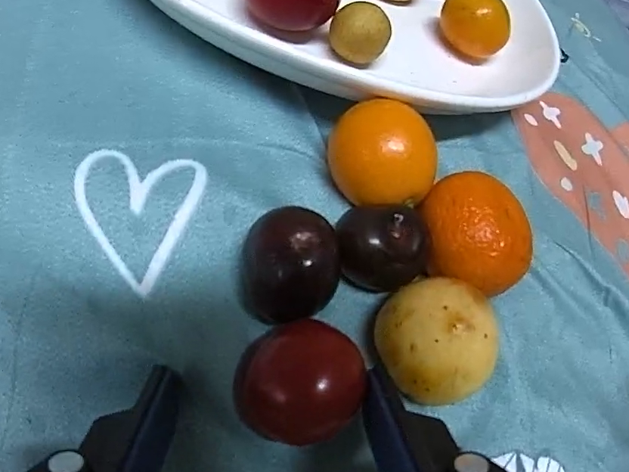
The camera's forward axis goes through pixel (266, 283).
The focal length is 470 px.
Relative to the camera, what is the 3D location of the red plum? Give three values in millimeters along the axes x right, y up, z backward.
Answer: (7, -29, -109)
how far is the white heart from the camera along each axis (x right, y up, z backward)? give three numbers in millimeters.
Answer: (-40, 13, -140)
